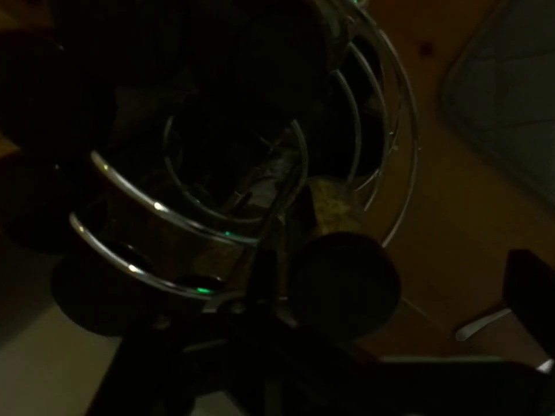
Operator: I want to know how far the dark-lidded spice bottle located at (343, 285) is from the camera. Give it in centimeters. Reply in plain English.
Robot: It's 15.1 cm away.
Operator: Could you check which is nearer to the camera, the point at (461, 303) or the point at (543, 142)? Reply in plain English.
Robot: The point at (543, 142) is closer to the camera.
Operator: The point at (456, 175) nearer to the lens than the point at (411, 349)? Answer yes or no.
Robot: yes
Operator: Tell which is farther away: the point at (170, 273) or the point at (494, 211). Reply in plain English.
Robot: The point at (494, 211) is the farther one.
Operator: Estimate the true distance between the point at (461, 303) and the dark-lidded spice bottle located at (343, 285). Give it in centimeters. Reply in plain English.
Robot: Roughly 32.6 cm in a straight line.
